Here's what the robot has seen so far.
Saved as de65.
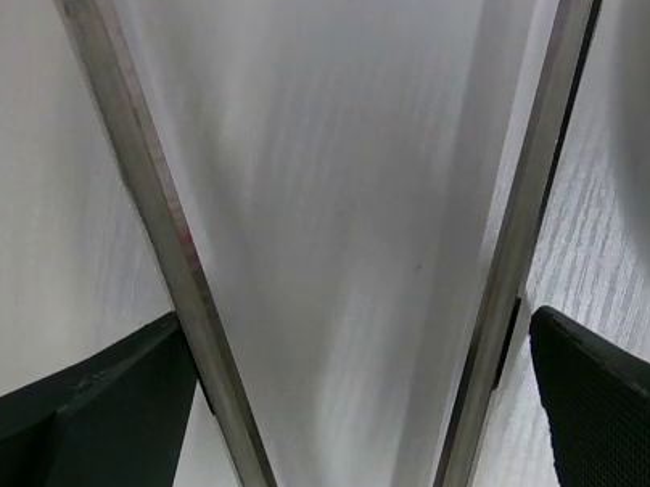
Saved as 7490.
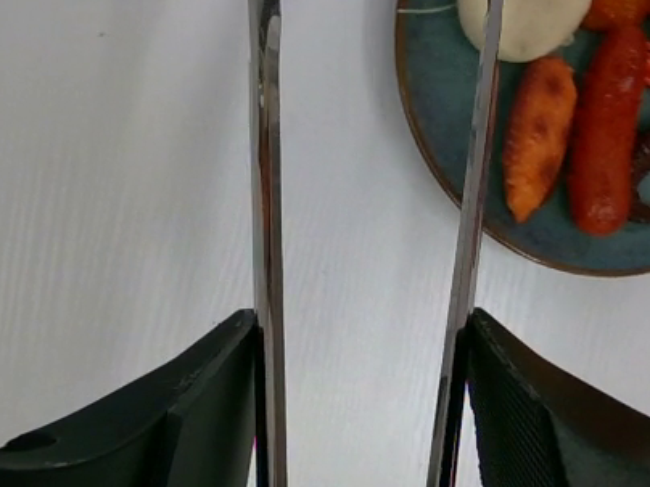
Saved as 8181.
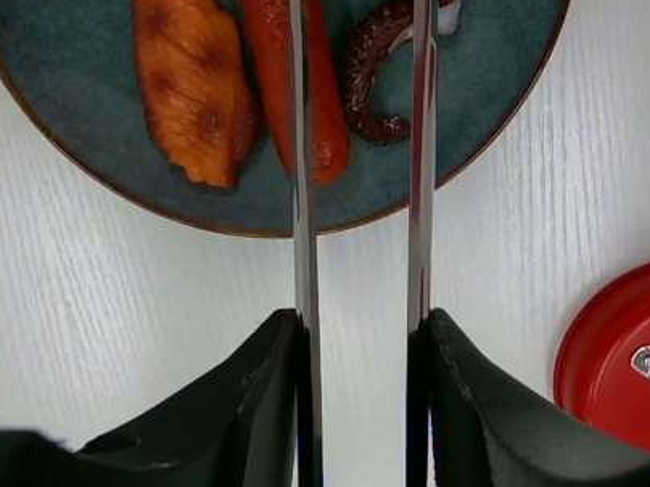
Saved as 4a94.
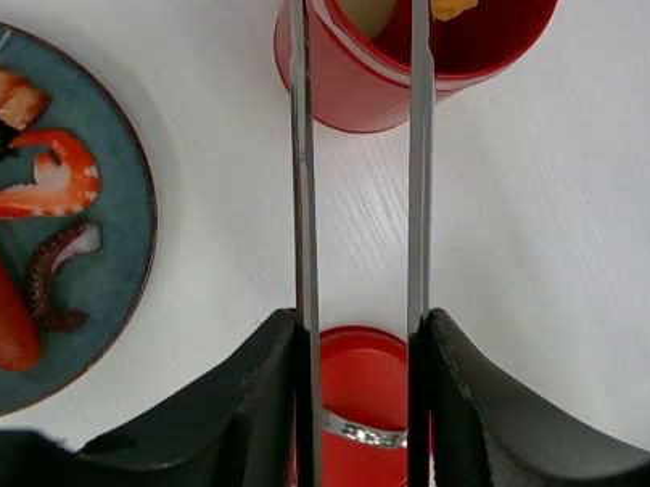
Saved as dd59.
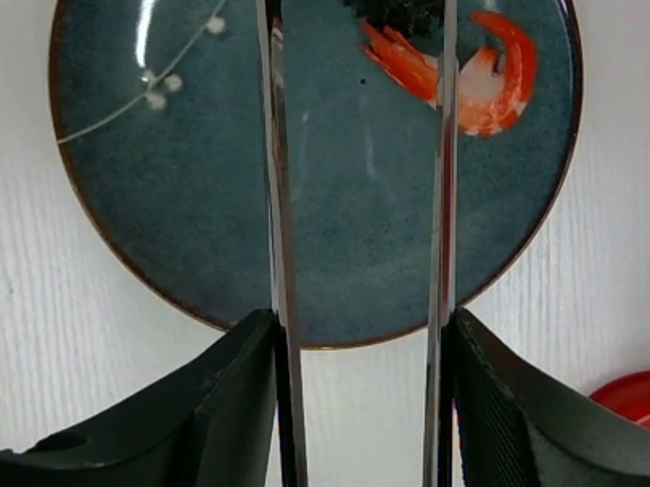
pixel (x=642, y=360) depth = 30 cm.
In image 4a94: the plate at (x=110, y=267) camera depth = 35 cm.
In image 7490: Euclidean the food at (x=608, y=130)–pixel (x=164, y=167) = 20 cm.
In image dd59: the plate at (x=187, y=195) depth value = 27 cm.
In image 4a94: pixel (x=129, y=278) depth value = 35 cm.
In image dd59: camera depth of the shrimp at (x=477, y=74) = 25 cm.
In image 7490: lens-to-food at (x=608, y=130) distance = 28 cm.
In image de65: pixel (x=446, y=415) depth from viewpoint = 16 cm.
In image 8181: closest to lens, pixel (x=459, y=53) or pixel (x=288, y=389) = Pixel (x=288, y=389).
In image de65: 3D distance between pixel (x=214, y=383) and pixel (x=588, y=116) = 11 cm.
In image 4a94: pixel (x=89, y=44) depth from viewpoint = 36 cm.
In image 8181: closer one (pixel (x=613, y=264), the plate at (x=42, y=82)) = The plate at (x=42, y=82).
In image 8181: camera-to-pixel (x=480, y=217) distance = 26 cm.
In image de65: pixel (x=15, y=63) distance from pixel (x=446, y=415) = 13 cm.
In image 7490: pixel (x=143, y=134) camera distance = 28 cm.
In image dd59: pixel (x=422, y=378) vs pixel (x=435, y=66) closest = Pixel (x=435, y=66).
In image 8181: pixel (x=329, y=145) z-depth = 22 cm.
